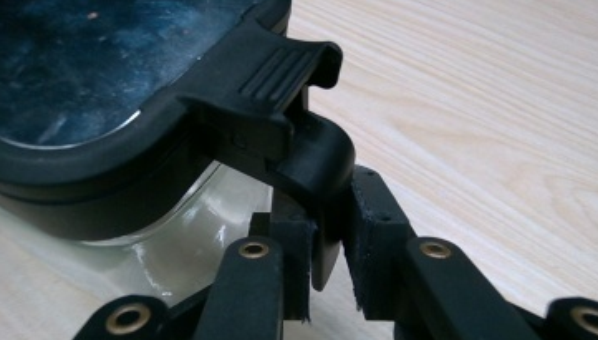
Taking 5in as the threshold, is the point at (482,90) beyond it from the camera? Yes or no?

yes

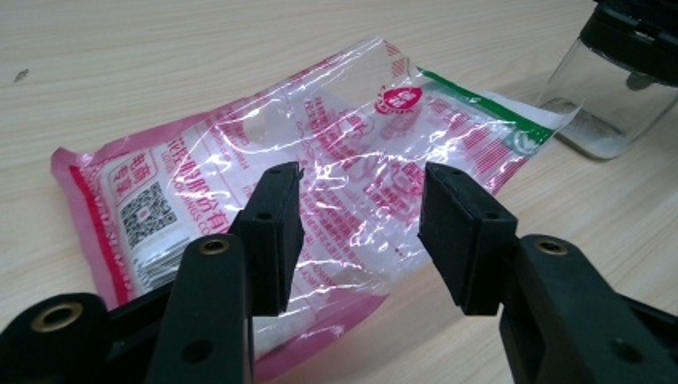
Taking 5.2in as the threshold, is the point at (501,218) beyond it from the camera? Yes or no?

no

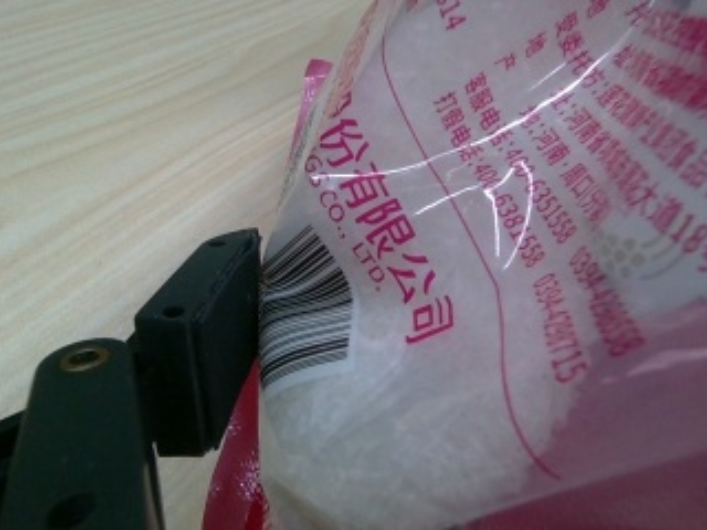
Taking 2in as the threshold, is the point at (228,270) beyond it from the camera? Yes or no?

yes

